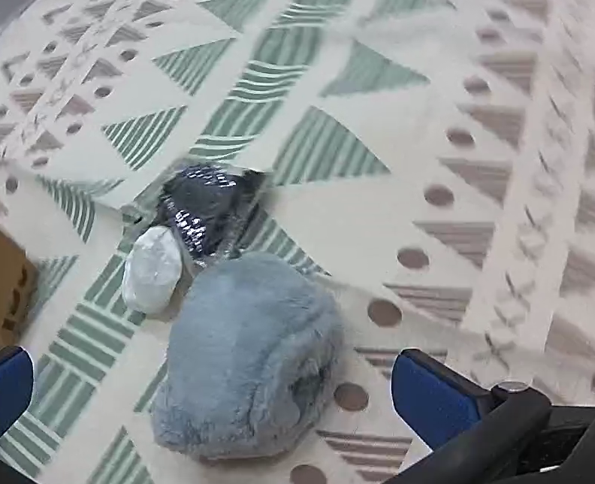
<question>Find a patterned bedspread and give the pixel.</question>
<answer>[457, 37]</answer>
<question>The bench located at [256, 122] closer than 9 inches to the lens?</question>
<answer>I can't tell, because I don't see any bench.</answer>
